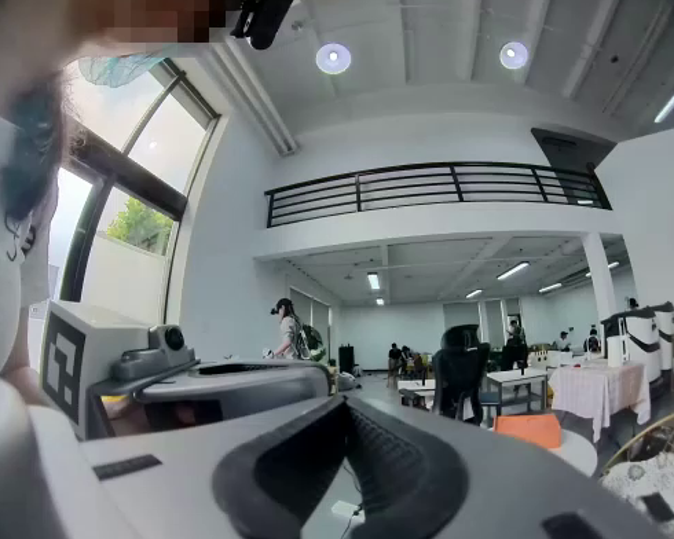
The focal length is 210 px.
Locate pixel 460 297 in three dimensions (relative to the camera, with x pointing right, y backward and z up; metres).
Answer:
(3.253, -4.917, -0.683)

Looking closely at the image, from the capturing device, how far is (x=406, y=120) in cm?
338.0

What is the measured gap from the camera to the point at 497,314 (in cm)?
470.0

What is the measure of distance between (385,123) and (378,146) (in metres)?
0.615

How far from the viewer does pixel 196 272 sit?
2043 mm

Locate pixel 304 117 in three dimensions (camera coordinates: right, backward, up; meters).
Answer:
(-0.648, -3.617, 2.923)

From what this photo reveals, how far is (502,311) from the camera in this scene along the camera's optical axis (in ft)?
15.203

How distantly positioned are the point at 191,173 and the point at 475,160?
4.178 m

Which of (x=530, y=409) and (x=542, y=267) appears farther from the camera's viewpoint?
(x=542, y=267)

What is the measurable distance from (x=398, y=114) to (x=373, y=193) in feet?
6.232

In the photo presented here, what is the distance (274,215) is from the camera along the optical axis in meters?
3.491

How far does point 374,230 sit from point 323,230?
2.330 feet

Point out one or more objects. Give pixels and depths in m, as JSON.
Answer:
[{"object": "orange box", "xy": [528, 431], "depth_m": 0.434}]

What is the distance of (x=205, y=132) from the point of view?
8.567 ft

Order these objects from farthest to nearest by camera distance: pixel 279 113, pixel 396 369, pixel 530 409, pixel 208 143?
pixel 396 369 → pixel 279 113 → pixel 208 143 → pixel 530 409

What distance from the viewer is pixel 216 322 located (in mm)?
2226

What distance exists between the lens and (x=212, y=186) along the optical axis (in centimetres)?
235.9
